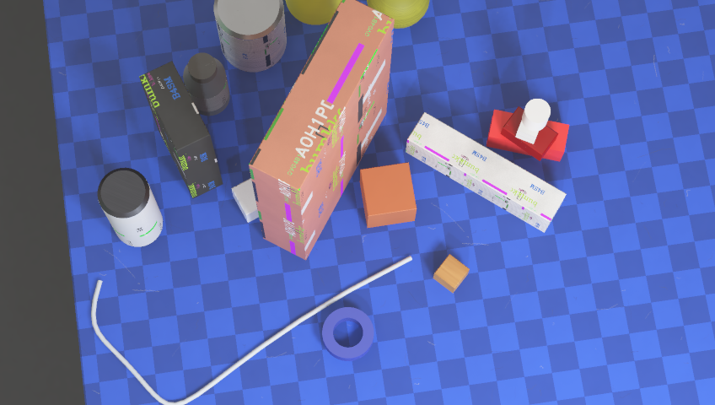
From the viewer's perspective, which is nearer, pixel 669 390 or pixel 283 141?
pixel 283 141

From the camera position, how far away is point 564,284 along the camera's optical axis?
175.3cm

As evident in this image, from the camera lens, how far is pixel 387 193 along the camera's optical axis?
1.723m

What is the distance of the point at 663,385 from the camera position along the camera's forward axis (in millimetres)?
1725

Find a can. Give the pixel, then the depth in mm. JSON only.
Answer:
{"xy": [251, 32], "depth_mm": 1707}

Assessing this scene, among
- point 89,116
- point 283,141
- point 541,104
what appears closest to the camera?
point 283,141

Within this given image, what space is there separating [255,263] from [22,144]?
79.4cm

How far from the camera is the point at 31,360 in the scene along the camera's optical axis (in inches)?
92.30

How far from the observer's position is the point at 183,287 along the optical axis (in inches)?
68.81

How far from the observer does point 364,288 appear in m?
1.750

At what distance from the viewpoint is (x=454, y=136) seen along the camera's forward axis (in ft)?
5.721

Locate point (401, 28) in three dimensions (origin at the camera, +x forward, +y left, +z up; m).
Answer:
(1.805, -0.049, 0.194)

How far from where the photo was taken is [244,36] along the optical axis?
1.708 metres

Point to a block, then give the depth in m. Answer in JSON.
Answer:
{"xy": [388, 195], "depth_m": 1.722}

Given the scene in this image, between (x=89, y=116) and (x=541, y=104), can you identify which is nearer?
(x=541, y=104)

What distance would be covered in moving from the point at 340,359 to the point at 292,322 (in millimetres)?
64

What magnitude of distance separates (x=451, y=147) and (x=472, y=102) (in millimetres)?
87

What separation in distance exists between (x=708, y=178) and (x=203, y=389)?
598 millimetres

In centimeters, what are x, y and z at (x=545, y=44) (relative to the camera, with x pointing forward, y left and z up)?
(182.4, -21.2, 17.8)
